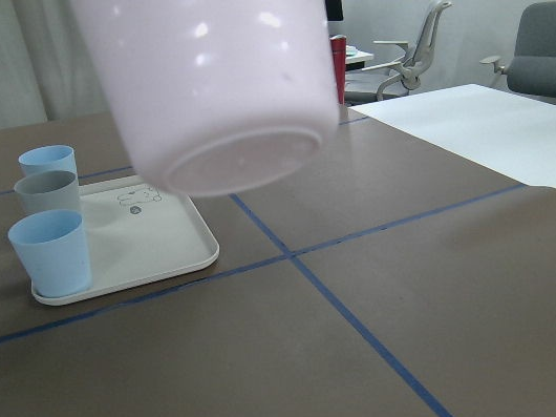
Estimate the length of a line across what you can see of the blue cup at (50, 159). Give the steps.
Actual size ≈ 7.8 cm
Opposite edges: (18, 161), (73, 158)
Size in pixels = √((73 - 18)² + (161 - 158)²) = 55 px
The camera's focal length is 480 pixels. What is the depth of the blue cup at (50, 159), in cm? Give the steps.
Distance = focal length · actual size / size in pixels = 480 · 7.8 / 55 = 68.1 cm
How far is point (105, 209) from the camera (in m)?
0.734
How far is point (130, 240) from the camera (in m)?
0.652
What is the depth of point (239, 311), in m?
0.514
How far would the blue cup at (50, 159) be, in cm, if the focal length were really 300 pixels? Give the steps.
Distance = focal length · actual size / size in pixels = 300 · 7.8 / 55 = 42.5 cm
